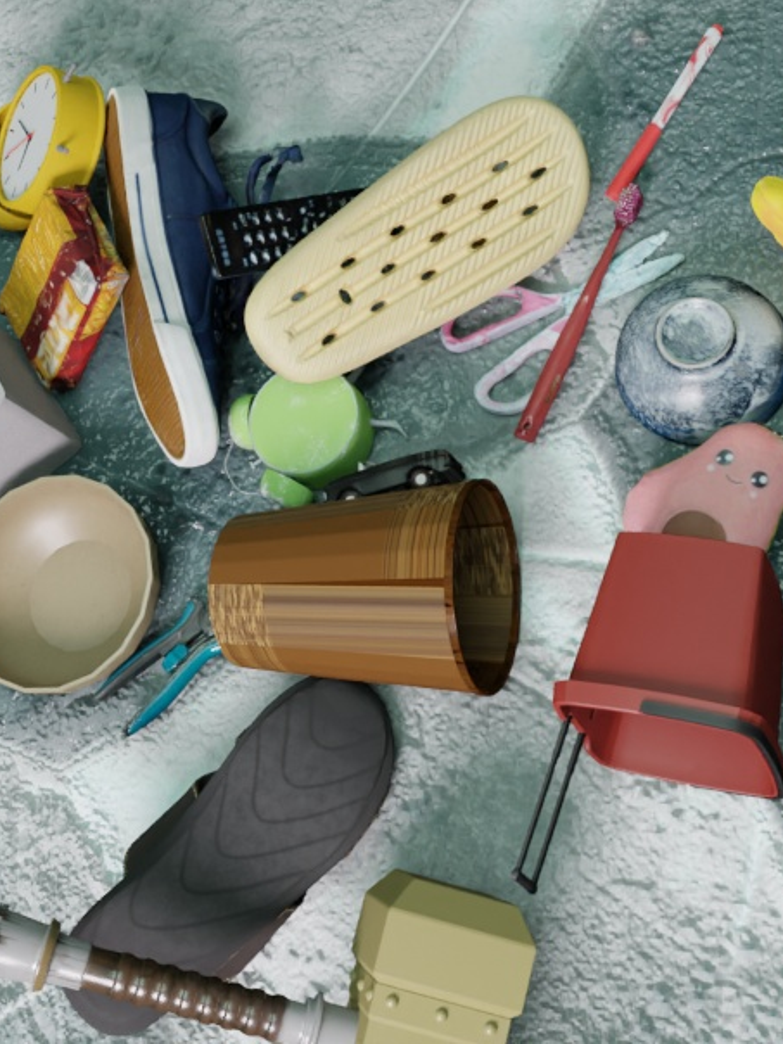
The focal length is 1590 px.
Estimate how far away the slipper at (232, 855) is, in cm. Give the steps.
Opposite edges: (379, 696), (84, 1021)
Actual span across the line of sight ≈ 27.7 cm
Span in the image = √((379 - 84)² + (1021 - 696)²) = 439 px
Depth = focal length · actual span / span in the image = 1590 · 27.7 / 439 = 100.3 cm
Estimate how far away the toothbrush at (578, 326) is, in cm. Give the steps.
Opposite edges: (637, 184), (523, 442)
Actual span across the line of sight ≈ 18.6 cm
Span in the image = √((637 - 523)² + (442 - 184)²) = 282 px
Depth = focal length · actual span / span in the image = 1590 · 18.6 / 282 = 104.9 cm
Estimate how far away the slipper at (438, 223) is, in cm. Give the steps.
Opposite edges: (260, 357), (582, 138)
Actual span across the line of sight ≈ 26.5 cm
Span in the image = √((582 - 260)² + (357 - 138)²) = 389 px
Depth = focal length · actual span / span in the image = 1590 · 26.5 / 389 = 108.3 cm
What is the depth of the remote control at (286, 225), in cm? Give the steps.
Opposite edges: (201, 220), (359, 193)
Actual span across the line of sight ≈ 11.0 cm
Span in the image = √((359 - 201)² + (220 - 193)²) = 160 px
Depth = focal length · actual span / span in the image = 1590 · 11.0 / 160 = 109.3 cm
